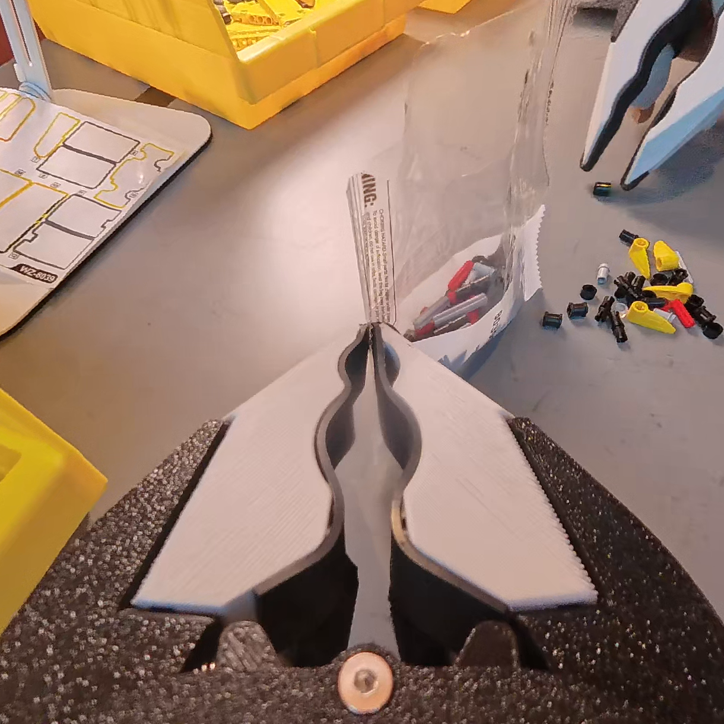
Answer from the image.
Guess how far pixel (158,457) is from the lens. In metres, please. 0.206 m
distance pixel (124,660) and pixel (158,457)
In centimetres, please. 16.0 cm
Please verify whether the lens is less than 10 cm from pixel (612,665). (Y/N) Y
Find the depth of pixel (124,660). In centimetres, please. 5.7 cm
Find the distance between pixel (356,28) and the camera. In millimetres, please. 352 mm
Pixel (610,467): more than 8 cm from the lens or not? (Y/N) Y
